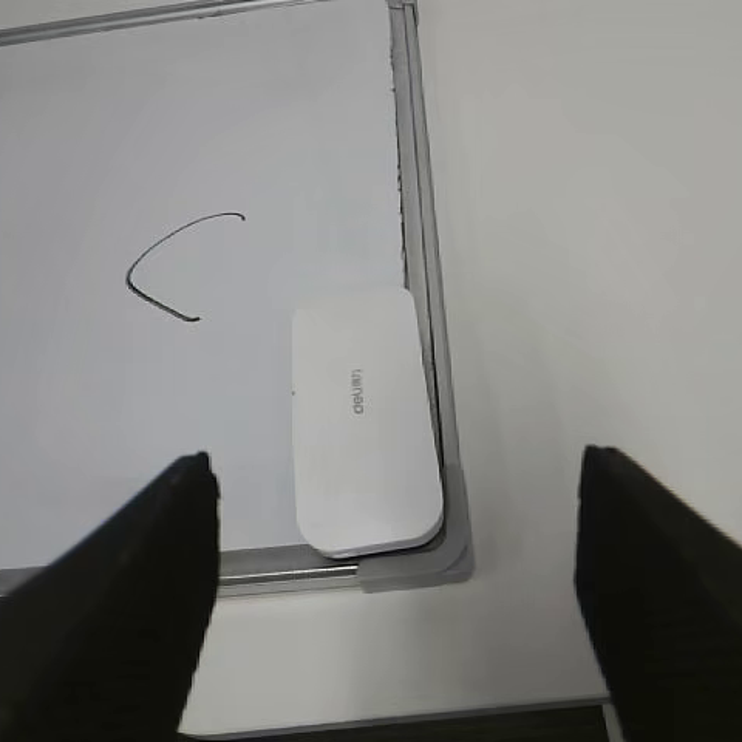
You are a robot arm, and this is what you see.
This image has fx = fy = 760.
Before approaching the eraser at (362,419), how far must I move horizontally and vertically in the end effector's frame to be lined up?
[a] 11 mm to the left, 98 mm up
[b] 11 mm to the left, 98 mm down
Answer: b
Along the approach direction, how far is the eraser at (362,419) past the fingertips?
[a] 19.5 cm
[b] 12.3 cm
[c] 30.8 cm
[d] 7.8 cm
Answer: a
